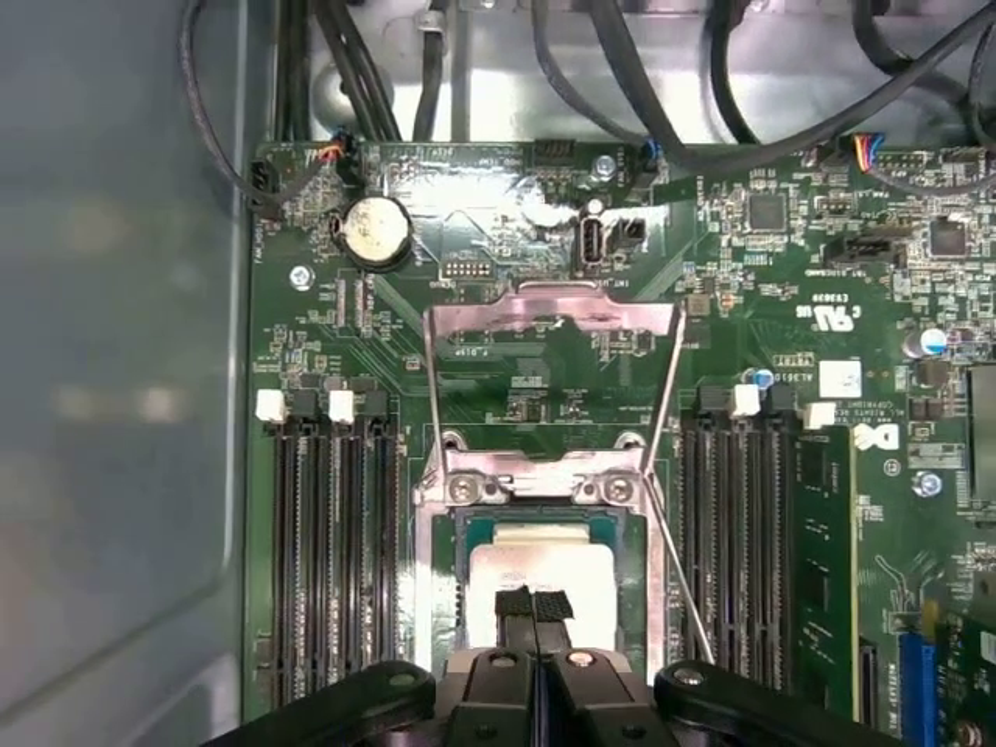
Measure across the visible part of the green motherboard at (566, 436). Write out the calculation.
Real span ≈ 22.8 cm
Endpoints: (250, 425), (979, 451)
Span in the image = √((979 − 250)² + (451 − 425)²) = 729 px
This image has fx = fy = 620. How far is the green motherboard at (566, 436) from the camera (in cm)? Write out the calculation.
Distance from the camera = focal length × real span / span in the image = 620 × 22.8 / 729 = 19.4 cm
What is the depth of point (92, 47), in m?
0.120
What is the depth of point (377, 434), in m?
0.186
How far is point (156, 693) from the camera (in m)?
0.146
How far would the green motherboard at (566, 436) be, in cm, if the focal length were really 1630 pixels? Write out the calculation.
Distance from the camera = focal length × real span / span in the image = 1630 × 22.8 / 729 = 51.0 cm
